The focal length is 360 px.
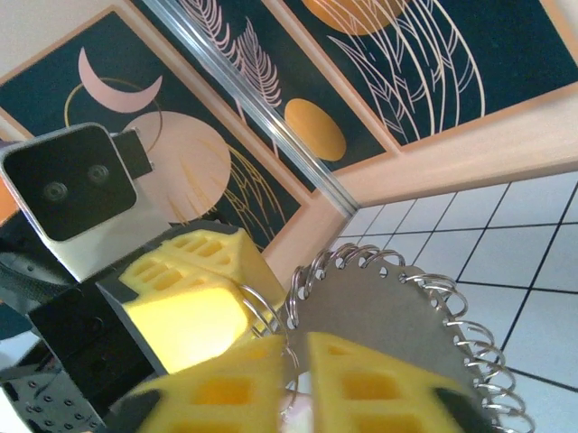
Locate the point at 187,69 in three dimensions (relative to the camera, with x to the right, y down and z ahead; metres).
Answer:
(-0.235, -0.348, 0.822)

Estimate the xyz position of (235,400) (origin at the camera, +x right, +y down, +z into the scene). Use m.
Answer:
(-0.009, 0.032, 0.063)

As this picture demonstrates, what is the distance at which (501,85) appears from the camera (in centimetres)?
48.2

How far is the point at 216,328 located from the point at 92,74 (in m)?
0.813

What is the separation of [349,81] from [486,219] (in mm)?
335

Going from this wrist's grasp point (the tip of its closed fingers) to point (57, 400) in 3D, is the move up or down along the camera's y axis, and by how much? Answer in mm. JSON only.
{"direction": "down", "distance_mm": 84}

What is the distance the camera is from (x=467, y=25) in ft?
1.486

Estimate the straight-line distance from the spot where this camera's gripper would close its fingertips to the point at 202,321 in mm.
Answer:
32

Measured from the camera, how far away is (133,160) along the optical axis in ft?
0.565

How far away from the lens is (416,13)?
1.581 feet

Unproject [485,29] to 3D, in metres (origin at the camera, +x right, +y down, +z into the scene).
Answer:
(0.247, -0.240, 0.443)

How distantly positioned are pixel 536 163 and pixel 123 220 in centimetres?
59.0

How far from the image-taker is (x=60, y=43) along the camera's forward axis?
28.11 inches

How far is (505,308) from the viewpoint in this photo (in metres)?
0.407

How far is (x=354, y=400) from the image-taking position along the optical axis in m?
0.060

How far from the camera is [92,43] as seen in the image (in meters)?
0.740

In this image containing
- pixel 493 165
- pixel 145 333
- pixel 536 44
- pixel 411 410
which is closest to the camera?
pixel 411 410

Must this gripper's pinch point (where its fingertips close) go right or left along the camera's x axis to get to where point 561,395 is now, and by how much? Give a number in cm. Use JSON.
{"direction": "right", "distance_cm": 23.3}

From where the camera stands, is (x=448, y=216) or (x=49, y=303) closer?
(x=49, y=303)

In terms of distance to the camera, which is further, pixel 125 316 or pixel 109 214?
pixel 109 214

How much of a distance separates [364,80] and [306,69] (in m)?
0.130

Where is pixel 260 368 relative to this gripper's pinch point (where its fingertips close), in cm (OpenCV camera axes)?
(-0.8, -0.4, -2.1)

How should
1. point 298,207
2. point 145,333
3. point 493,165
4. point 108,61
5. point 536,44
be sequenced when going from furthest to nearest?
point 298,207 → point 108,61 → point 493,165 → point 536,44 → point 145,333

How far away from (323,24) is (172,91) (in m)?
0.388

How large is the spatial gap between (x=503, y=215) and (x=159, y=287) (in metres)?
0.536

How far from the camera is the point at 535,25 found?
0.408 meters

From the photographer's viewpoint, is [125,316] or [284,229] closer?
[125,316]
